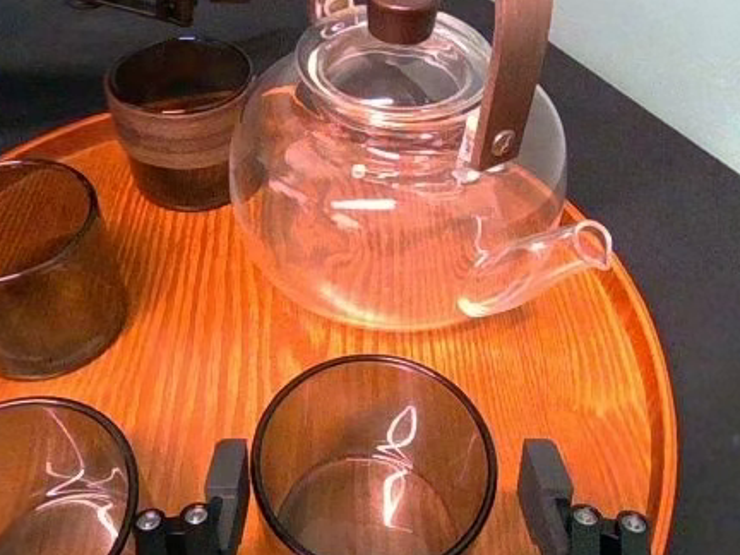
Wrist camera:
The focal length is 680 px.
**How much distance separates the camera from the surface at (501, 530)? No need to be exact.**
229 mm.

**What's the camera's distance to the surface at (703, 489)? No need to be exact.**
244 mm.

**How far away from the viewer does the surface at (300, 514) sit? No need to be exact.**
226 mm.

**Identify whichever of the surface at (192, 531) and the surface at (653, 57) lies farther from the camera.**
The surface at (653, 57).

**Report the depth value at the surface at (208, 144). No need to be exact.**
300 mm.

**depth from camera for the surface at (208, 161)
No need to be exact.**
308 mm.

